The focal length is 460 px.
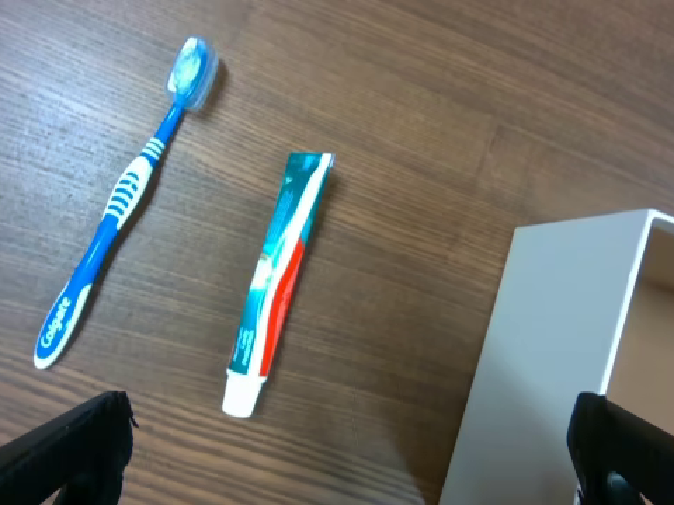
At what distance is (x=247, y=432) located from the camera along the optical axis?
0.822ft

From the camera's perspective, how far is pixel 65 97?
24.0 centimetres

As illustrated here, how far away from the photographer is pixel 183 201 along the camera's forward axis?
0.249 meters

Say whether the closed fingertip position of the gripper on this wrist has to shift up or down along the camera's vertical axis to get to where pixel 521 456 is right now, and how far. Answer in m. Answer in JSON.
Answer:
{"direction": "down", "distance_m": 0.062}

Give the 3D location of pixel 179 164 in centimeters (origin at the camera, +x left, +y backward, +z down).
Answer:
(8.5, -24.9, -4.7)

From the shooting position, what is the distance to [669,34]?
1.027ft

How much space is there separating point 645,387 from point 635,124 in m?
0.180

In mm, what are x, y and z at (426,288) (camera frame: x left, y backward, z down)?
(-53, -272, 21)

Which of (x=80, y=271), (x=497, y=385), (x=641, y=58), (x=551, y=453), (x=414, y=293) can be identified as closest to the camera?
(x=551, y=453)

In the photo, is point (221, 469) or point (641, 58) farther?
point (641, 58)

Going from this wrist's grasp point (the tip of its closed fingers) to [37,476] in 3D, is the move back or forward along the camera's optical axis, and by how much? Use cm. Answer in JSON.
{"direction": "back", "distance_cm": 2.5}

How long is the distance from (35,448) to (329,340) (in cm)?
19.6

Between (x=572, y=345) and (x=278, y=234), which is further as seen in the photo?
(x=278, y=234)

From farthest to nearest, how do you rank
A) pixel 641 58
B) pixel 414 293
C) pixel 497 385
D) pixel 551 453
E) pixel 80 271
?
1. pixel 641 58
2. pixel 414 293
3. pixel 497 385
4. pixel 80 271
5. pixel 551 453

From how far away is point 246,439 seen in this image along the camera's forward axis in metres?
0.250

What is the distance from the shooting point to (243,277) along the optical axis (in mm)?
253

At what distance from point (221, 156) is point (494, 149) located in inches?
6.56

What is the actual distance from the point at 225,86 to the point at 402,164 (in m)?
0.110

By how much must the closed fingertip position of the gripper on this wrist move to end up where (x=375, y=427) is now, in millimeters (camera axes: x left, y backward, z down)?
(-20, -168, 67)

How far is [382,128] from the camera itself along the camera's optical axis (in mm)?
271

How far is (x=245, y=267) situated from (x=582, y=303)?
17.1 cm

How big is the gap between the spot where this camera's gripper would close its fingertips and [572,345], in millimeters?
148

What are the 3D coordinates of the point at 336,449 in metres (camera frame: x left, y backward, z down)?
(0.000, -0.259, 0.112)

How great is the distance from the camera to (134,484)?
0.786 ft

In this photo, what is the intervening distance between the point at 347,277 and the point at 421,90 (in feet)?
0.403

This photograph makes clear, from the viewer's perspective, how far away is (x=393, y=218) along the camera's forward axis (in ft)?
0.885

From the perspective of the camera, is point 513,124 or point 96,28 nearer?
point 96,28
